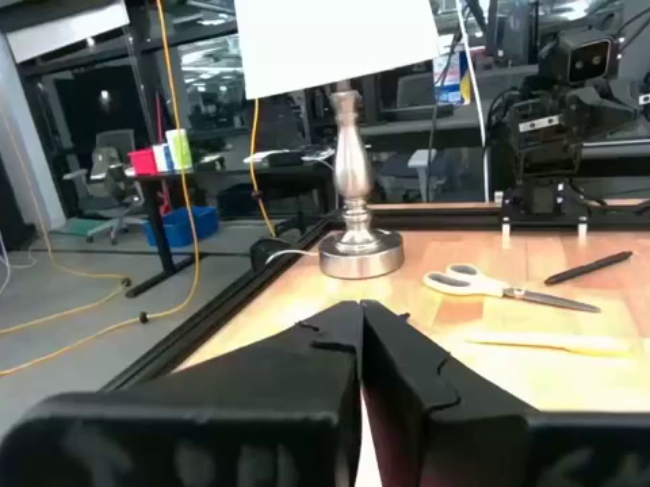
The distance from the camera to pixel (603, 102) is 0.49 metres.
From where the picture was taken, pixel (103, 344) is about 2.34 metres away.
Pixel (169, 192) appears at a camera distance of 3.81 metres.
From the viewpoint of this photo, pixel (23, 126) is 4.30 metres away.
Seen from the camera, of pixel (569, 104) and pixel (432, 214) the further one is pixel (432, 214).
